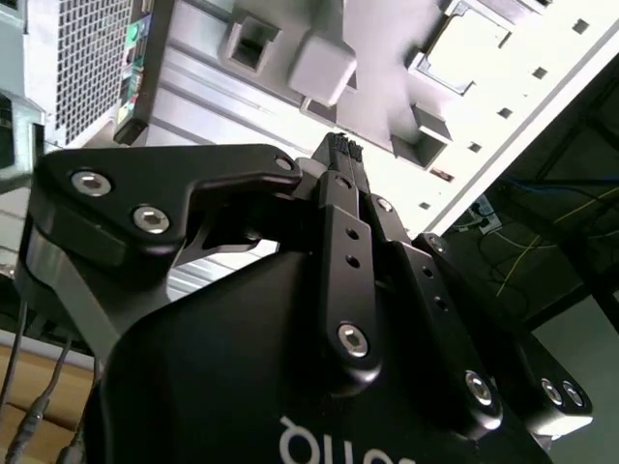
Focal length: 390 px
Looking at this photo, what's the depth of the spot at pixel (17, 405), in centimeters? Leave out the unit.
110.6
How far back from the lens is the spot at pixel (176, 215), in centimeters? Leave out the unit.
7.9
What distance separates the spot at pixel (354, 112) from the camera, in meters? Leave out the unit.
0.348
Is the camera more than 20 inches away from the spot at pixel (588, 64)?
No
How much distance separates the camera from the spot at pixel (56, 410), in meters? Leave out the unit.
1.115
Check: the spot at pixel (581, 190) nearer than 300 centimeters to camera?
Yes
